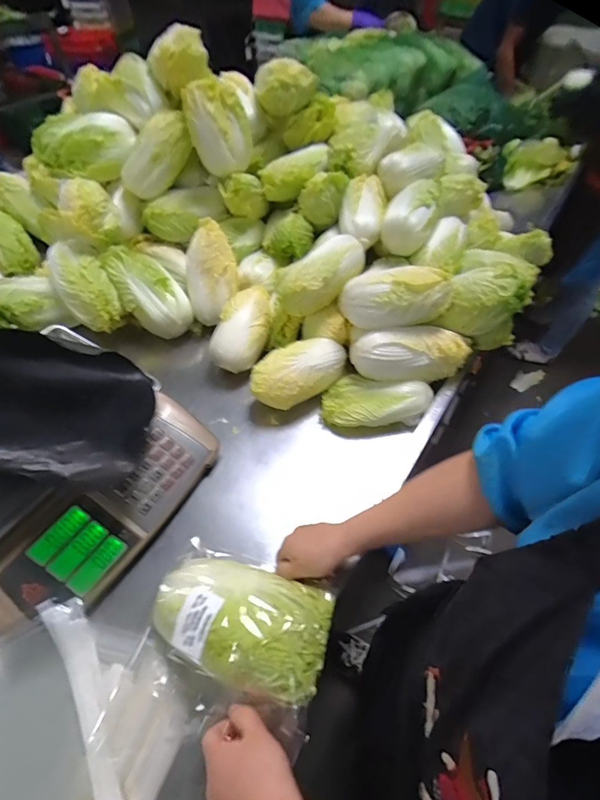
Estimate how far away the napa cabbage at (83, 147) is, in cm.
78.3
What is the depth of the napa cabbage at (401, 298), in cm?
63.4
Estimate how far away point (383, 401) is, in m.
0.62
